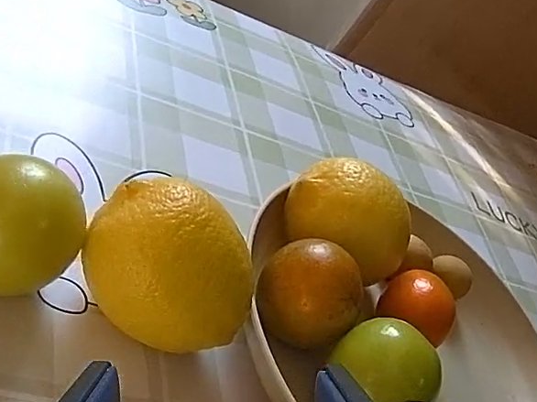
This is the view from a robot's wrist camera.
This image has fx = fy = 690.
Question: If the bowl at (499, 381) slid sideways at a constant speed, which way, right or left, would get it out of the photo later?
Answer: left

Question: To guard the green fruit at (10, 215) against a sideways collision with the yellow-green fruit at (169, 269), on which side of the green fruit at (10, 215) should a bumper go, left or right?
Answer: right

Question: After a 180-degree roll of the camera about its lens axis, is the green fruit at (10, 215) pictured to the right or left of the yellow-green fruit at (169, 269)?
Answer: right

